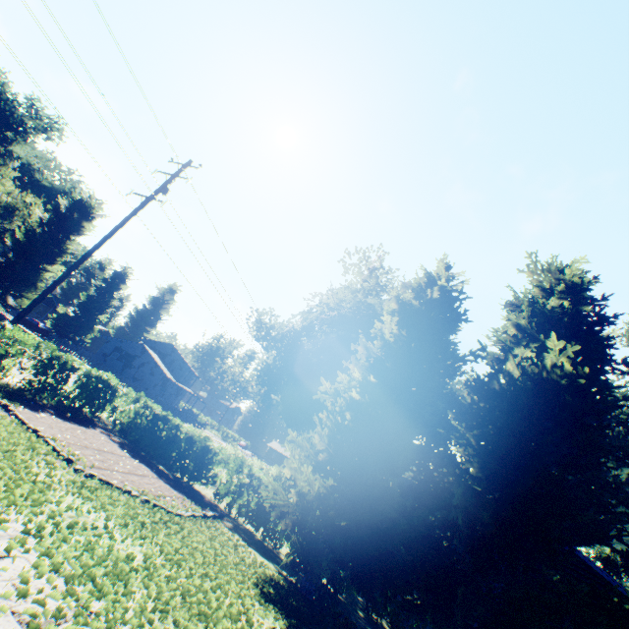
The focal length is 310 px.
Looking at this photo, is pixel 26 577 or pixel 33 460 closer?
pixel 26 577

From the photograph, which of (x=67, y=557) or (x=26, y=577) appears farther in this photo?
(x=67, y=557)

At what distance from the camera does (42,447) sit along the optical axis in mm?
7562

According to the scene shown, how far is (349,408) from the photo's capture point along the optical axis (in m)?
9.81

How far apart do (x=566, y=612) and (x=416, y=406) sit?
17.8ft

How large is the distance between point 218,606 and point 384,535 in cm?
437

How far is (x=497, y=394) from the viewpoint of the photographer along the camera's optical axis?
9484 millimetres

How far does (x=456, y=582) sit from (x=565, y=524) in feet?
11.3

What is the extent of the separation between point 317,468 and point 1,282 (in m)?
35.7

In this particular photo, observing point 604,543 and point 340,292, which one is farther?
point 340,292

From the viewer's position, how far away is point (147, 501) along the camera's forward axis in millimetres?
8188

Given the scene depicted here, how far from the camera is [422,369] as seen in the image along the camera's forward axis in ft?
34.4

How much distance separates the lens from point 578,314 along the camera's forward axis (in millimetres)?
10164

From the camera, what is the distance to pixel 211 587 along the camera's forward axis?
237 inches

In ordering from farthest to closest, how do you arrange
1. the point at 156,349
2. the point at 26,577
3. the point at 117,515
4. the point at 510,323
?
the point at 156,349 → the point at 510,323 → the point at 117,515 → the point at 26,577

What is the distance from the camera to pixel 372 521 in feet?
25.9

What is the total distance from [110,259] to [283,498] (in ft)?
284

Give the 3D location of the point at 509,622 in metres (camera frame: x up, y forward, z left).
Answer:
(-6.59, 6.73, -4.17)

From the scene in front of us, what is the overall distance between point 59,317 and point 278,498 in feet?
173

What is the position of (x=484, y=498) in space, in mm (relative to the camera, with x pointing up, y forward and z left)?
(-4880, 8328, -4489)

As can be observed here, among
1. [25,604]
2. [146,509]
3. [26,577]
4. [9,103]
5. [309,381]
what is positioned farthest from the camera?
[9,103]

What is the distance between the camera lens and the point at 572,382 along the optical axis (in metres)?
8.23

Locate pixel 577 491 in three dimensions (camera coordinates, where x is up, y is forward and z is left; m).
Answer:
(-4.13, 7.32, -6.12)
